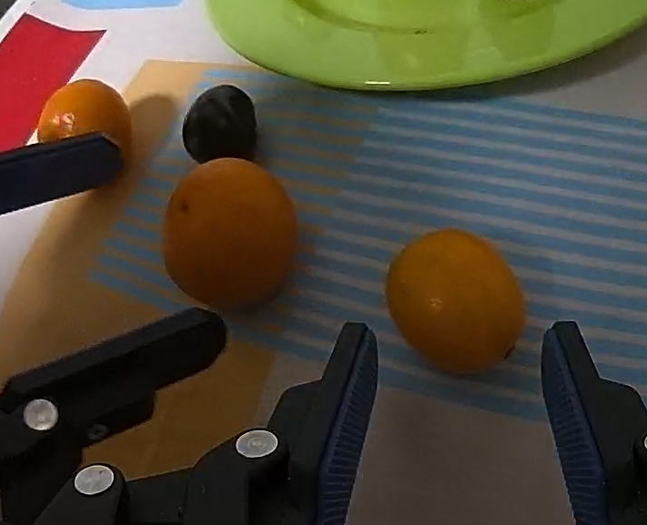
Guess how far the large orange near (228, 230) is from the lens. Report lengths in mm. Answer in JSON.
Answer:
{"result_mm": 140}
Guess how far the spot at pixel (5, 202) is from the lens. Report lengths in mm. Answer in JSON.
Answer:
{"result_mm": 148}
Guess how far the green plate near (497, 43) is from the lens. Report lengths in mm. Answer in JSON.
Answer:
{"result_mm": 161}
Guess how far the smaller orange near (455, 299) is from the lens. Report lengths in mm. Answer in JSON.
Answer:
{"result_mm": 119}
Guess how far the spot at pixel (197, 226) is from the lens. Report lengths in mm. Answer in JSON.
Answer:
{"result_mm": 143}
Guess how far the spot at pixel (451, 192) is from the lens. Report lengths in mm. Answer in JSON.
Answer:
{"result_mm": 159}
